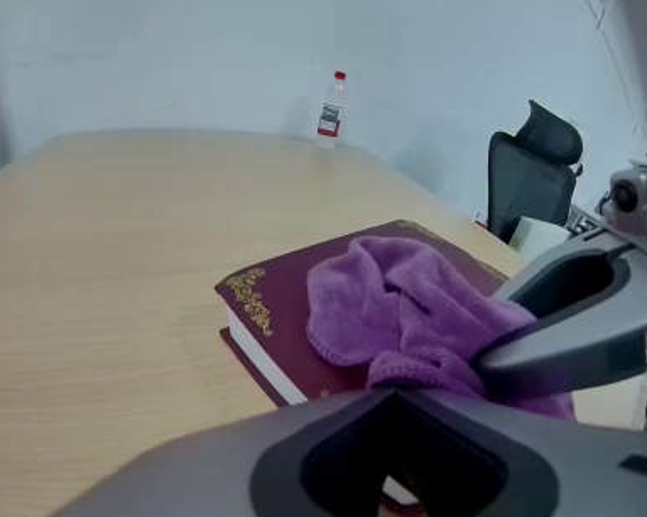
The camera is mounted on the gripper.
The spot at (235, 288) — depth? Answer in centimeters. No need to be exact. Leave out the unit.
15
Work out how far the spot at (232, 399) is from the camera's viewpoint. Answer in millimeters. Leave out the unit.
145
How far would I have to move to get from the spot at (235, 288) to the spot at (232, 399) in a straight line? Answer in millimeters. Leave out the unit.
67
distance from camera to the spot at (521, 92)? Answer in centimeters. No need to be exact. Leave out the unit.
97
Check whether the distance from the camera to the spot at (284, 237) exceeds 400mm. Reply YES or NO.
NO
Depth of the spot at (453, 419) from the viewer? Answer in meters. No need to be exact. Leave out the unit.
0.07
